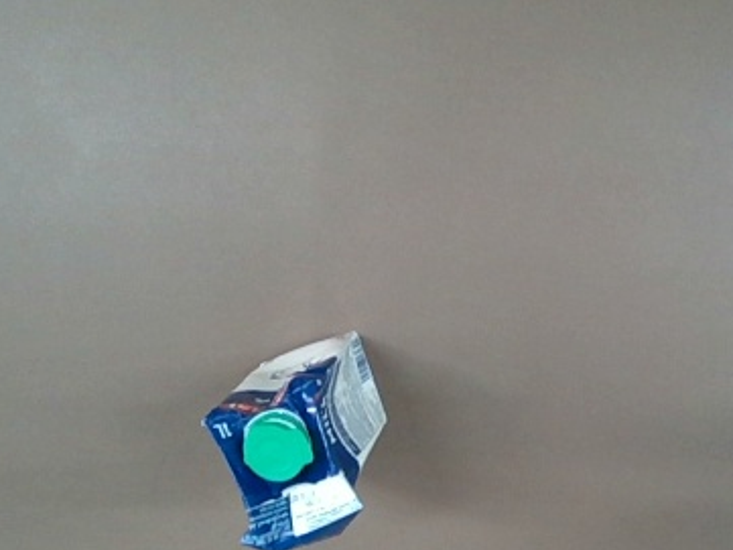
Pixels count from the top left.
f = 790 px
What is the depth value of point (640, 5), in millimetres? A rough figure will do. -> Approx. 544 mm.
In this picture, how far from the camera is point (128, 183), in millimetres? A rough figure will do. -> Approx. 585 mm.
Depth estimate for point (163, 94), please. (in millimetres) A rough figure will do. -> Approx. 580 mm.
